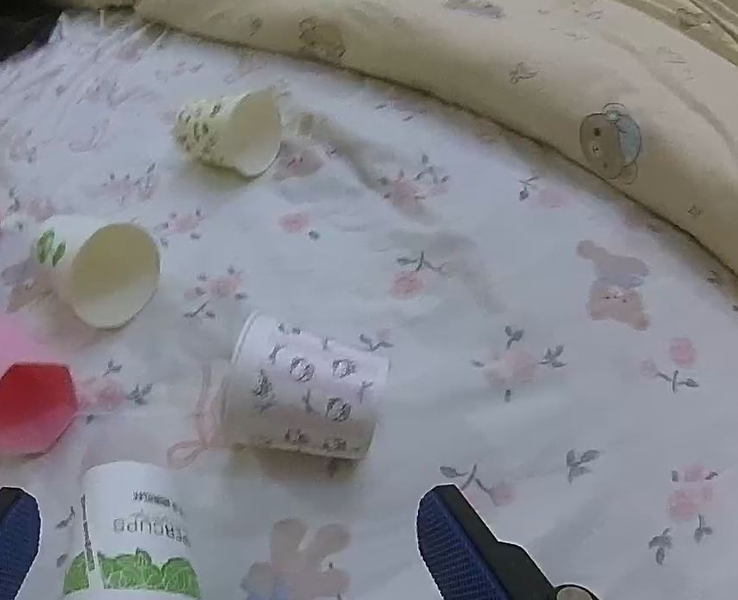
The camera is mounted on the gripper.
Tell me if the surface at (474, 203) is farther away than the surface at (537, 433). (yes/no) yes
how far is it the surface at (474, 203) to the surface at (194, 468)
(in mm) about 252 mm
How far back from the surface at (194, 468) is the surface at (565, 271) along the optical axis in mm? about 62 mm
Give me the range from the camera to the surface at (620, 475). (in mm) about 248 mm
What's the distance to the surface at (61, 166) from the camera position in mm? about 437 mm
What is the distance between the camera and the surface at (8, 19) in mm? about 778 mm
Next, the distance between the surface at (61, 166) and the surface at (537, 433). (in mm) about 464 mm
